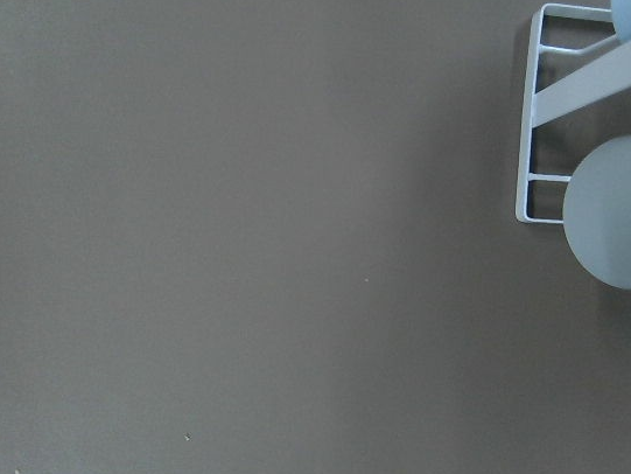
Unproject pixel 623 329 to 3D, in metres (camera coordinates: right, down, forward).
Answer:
(0.197, 0.059, 0.345)

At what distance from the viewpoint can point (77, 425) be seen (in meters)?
0.340

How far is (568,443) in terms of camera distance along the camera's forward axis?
34.5cm

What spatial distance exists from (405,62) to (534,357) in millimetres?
204

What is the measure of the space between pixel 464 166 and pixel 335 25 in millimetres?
120

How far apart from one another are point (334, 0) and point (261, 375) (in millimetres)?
240

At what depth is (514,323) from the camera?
1.130ft

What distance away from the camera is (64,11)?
340mm

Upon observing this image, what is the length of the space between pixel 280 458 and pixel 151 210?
17.7cm

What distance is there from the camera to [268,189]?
342 millimetres

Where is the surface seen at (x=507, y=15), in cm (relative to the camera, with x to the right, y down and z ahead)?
(12.1, -13.9, 34.5)

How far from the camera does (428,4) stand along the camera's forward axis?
1.128ft

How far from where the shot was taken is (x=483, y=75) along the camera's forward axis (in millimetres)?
344

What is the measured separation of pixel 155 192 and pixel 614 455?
1.108 ft

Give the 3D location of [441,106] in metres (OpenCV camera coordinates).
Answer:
(0.079, -0.082, 0.344)

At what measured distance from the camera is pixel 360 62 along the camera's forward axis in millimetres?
343

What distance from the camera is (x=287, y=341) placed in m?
0.343

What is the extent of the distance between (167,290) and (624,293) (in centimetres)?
29.0
